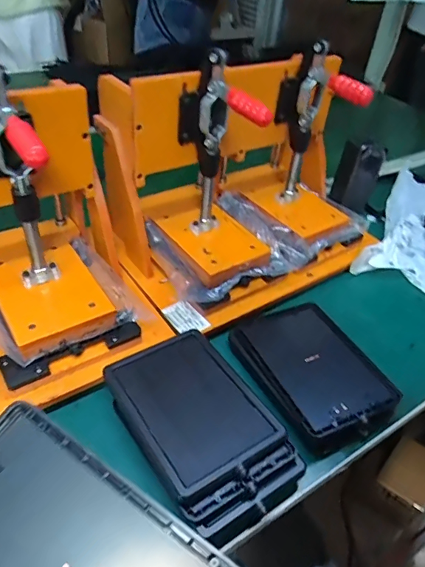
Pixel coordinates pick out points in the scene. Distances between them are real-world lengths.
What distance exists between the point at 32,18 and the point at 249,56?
89.4 centimetres

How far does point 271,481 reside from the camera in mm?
386

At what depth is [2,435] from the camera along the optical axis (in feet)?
0.802

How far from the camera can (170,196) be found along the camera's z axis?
665 mm

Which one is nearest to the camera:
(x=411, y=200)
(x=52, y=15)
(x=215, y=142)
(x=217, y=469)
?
(x=217, y=469)

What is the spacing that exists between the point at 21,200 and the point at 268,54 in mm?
1459

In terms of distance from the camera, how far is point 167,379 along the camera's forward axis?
446 millimetres

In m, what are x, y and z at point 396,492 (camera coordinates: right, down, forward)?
(0.431, 0.490, 1.020)

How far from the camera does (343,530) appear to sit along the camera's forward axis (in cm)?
108.5

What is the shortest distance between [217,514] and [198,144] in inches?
15.73

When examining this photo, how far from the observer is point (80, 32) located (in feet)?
6.364

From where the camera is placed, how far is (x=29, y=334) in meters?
0.432

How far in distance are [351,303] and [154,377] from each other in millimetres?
303

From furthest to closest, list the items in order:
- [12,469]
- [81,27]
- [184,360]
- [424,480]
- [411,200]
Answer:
[81,27] → [424,480] → [411,200] → [184,360] → [12,469]

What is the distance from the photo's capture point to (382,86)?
4.754ft

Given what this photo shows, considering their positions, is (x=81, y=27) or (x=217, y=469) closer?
(x=217, y=469)

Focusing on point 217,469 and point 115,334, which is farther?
point 115,334

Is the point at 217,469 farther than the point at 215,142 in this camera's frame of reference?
No

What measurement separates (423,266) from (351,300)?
142 millimetres

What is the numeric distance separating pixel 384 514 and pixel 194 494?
37.18 inches

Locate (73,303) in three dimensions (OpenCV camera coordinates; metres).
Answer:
(-0.152, 0.021, 0.475)

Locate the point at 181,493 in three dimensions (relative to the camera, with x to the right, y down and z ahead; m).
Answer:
(-0.026, 0.171, 0.355)

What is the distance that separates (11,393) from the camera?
421 millimetres
